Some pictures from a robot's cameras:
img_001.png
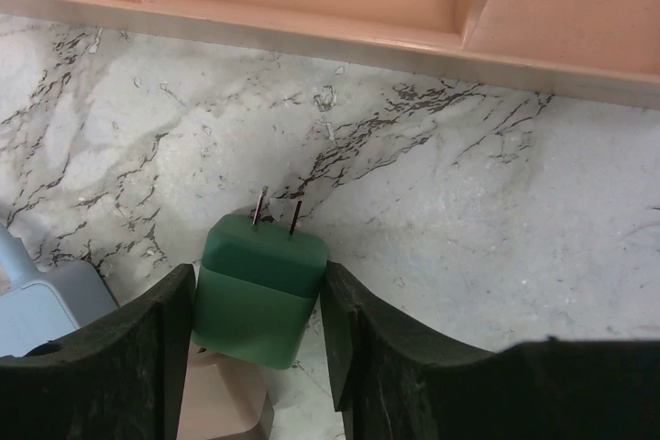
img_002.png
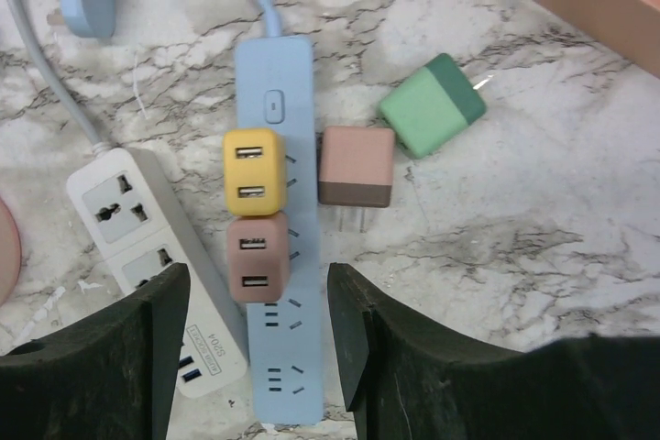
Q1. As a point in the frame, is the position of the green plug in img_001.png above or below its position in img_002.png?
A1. below

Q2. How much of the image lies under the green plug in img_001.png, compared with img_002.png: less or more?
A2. less

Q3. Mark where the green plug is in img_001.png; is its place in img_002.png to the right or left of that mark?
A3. right

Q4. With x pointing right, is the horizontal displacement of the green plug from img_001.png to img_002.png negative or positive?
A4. positive

